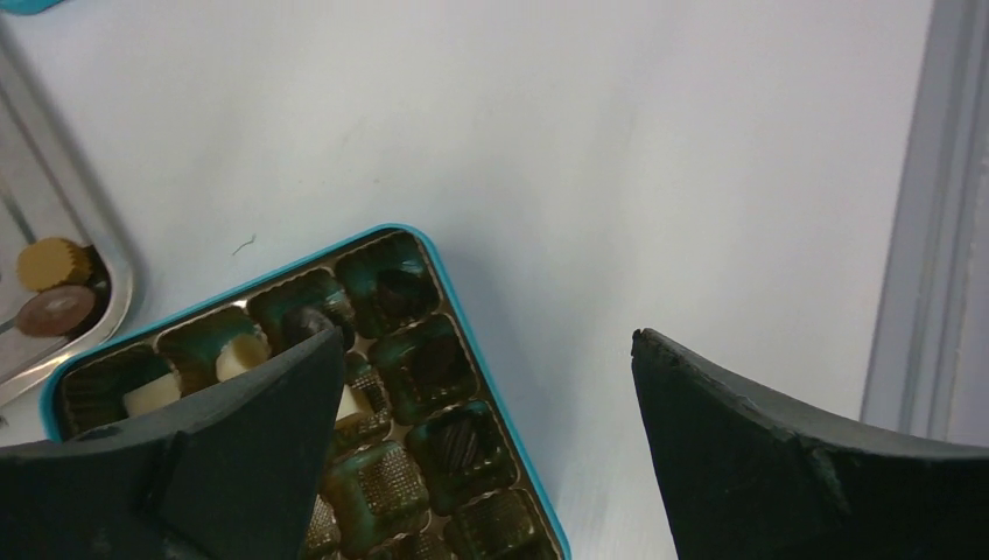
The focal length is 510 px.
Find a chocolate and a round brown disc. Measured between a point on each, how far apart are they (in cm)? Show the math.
Chocolate: pixel (402, 291), depth ≈ 25.7 cm
Round brown disc: pixel (60, 308), depth ≈ 26.1 cm
Gap in the image plane ≈ 18.1 cm
Depth gap = 26.1 - 25.7 = 0.4 cm
Distance = sqrt(gap in the image plane^2 + depth gap^2) = sqrt(18.1^2 + 0.4^2) = 18.1 cm
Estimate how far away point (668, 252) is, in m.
0.297
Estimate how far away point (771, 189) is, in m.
0.307
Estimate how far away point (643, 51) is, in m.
0.320
